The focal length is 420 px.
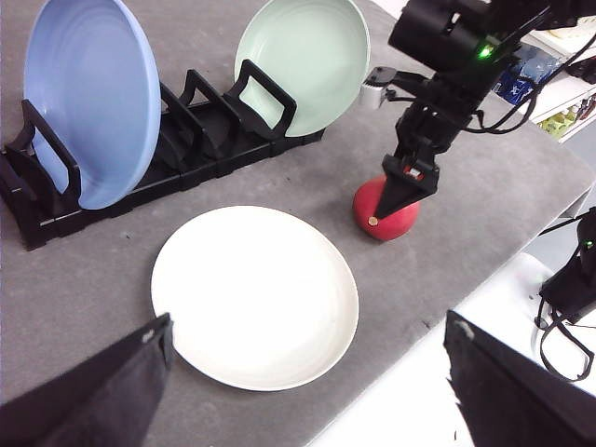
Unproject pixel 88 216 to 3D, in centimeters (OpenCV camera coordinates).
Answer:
(-21.9, -0.6, 42.2)

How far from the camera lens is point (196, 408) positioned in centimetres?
35.2

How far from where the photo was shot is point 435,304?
50.2 centimetres

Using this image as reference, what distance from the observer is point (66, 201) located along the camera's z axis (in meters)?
0.40

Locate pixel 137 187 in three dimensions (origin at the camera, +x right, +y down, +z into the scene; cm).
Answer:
(-18.4, -3.7, 45.2)

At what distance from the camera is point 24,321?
1.160ft

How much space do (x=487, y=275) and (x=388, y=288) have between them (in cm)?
15.6

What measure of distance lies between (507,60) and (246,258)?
312 mm

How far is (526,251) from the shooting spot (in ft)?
2.08

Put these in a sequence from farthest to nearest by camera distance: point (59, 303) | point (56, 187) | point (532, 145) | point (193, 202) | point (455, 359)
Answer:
point (532, 145)
point (193, 202)
point (56, 187)
point (59, 303)
point (455, 359)

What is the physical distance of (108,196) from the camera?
404mm

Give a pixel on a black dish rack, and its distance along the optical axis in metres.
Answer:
[200,149], 0.480 metres

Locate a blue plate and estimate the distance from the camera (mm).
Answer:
(88, 93), 427 mm

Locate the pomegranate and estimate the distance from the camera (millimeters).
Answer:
(397,223), 504 millimeters

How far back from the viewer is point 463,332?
0.11 m

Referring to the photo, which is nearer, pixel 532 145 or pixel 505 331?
pixel 505 331

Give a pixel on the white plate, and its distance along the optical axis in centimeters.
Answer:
(255, 293), 43.2 centimeters

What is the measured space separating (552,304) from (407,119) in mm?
321

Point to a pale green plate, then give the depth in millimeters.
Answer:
(303, 61), 599 millimeters

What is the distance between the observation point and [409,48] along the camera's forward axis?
1.263 feet

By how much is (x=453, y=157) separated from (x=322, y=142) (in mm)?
239

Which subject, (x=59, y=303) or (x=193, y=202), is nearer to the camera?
(x=59, y=303)
